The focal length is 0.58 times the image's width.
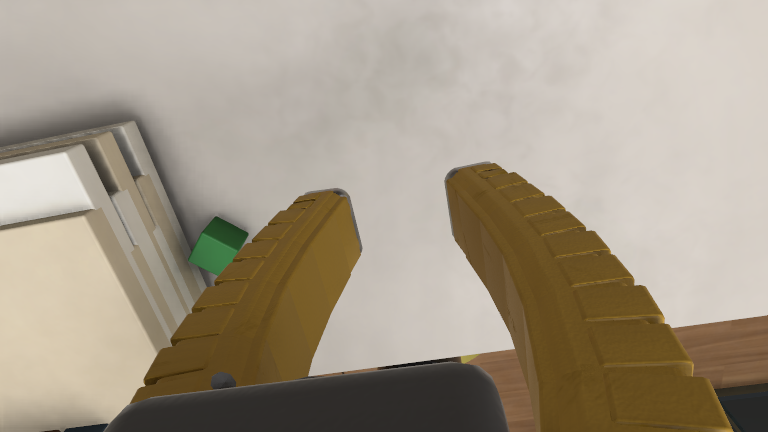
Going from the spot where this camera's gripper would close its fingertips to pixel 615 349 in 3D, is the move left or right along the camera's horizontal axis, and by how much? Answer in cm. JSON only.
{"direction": "right", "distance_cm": 3.0}

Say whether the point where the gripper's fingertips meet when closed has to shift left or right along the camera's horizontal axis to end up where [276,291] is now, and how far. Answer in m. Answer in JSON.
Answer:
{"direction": "left", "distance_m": 0.034}

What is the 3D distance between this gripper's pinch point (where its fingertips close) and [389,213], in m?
0.235

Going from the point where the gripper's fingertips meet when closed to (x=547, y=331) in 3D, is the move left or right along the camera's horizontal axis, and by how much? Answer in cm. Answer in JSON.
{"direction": "right", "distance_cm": 2.3}

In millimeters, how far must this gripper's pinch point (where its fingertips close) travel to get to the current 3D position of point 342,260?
29

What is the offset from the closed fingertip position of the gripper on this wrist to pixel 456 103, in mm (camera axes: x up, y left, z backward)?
(90, -51, -192)

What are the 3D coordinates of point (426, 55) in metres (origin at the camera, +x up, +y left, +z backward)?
(0.123, -0.033, -0.346)

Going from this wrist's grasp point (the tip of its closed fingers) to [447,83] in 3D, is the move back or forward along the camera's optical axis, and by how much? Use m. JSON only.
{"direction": "forward", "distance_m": 0.185}

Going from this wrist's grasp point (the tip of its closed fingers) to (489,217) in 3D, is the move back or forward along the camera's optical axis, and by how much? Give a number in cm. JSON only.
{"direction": "back", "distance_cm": 4.3}

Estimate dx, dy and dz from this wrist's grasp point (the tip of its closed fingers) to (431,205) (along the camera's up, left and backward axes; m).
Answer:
(0.009, -0.035, -0.230)

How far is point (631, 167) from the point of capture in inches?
14.97

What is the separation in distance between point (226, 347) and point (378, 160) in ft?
0.985

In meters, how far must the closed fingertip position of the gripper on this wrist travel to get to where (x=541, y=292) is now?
0.083

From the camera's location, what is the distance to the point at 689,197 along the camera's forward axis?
15.37 inches

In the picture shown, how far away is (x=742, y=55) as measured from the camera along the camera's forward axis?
341 millimetres

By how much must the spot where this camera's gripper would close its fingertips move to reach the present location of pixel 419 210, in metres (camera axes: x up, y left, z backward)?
(0.005, -0.025, -0.233)

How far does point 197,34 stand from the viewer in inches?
13.52

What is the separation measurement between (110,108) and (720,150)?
502 millimetres

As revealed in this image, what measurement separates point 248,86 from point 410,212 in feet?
0.560

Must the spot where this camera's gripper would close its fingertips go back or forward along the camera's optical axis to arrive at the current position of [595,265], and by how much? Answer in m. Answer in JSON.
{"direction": "back", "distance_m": 0.076}
